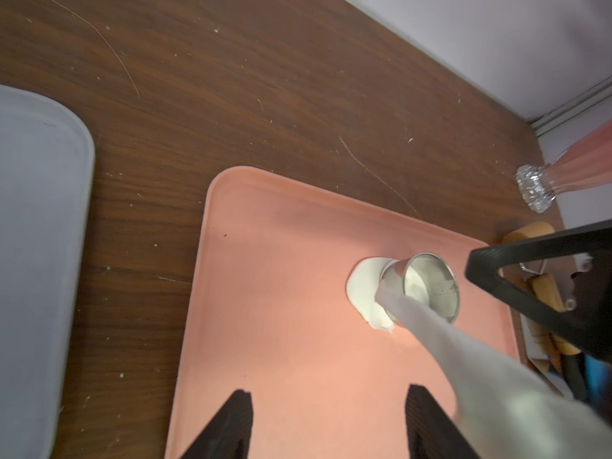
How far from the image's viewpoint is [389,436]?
21.1 cm

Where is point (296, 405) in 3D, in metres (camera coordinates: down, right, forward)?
(0.125, -0.007, 0.188)

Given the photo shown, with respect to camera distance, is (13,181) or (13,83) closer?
(13,181)

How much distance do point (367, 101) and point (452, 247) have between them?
0.706 feet

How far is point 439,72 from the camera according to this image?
481 mm

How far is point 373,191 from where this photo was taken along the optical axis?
30.1 cm

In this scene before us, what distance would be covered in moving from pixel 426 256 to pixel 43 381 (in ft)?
0.952

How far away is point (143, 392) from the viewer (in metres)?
0.154

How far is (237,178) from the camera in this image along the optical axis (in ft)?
0.750

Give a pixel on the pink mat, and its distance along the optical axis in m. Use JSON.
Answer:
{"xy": [286, 278], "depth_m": 0.218}

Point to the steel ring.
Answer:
(397, 280)

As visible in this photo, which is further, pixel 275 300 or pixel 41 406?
pixel 275 300

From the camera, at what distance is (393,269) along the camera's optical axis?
0.257m

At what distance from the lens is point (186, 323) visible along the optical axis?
175 millimetres

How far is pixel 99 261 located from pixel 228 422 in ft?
0.493

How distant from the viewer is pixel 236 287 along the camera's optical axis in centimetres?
19.8

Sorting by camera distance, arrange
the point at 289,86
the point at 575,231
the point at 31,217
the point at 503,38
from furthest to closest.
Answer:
the point at 503,38
the point at 289,86
the point at 31,217
the point at 575,231

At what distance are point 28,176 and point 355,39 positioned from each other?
396 mm

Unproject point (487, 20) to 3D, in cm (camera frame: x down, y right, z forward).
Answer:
(-34.1, 31.8, 45.8)

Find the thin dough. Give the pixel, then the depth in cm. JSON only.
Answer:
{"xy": [361, 289], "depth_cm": 24.5}
